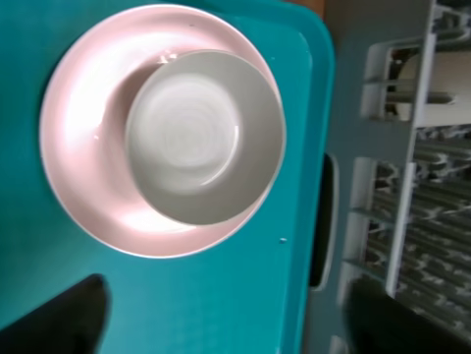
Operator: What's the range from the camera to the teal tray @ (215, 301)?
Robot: 12.4 inches
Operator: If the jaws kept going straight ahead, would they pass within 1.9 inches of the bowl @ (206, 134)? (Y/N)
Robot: Y
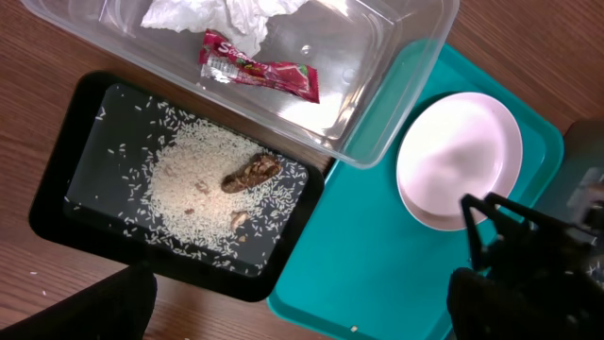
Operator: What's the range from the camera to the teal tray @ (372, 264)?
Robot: 17.2 inches
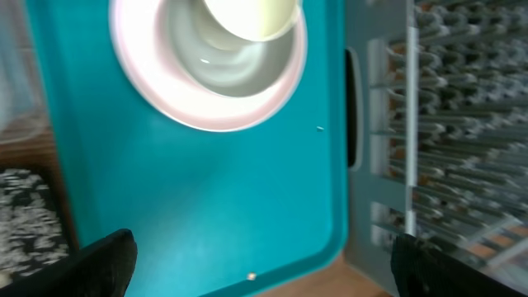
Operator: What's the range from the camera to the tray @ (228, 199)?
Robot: 12.1 inches
